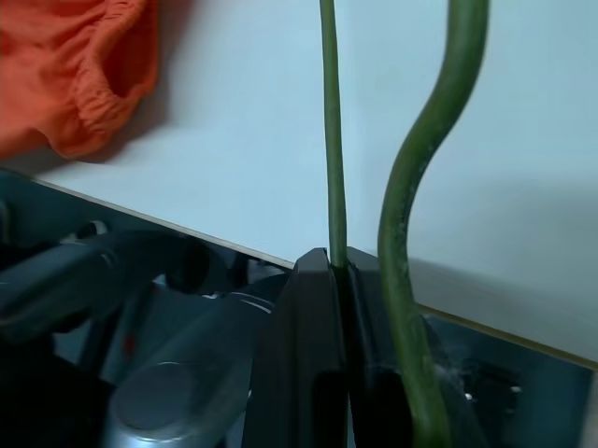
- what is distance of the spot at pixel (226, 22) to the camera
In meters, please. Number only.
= 0.168
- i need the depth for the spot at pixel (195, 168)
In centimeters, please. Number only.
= 16.2
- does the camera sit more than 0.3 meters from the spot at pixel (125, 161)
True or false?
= False
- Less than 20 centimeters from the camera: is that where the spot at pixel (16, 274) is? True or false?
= False
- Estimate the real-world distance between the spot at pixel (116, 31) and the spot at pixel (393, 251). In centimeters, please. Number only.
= 16.8
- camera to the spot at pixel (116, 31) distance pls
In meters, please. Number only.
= 0.162
